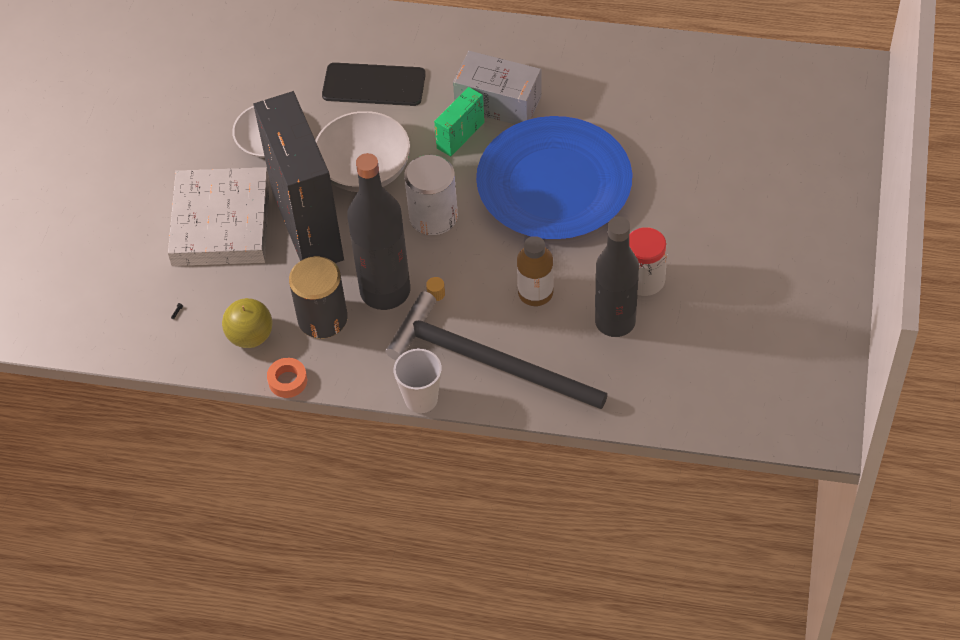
- Is the bottle at <616, 282> less than 4 feet away from where the picture was taken?
A: Yes
B: No
- B
- Tell me how far into the scene the can at <431, 194> sits, measured from the camera.
A: 8.9 feet
B: 39.1 feet
C: 18.7 feet
- A
- Please compute the straight-line distance between the can at <431, 194> and the box at <219, 216>.
A: 1.1 feet
B: 4.0 feet
C: 7.6 feet
D: 2.1 feet
- A
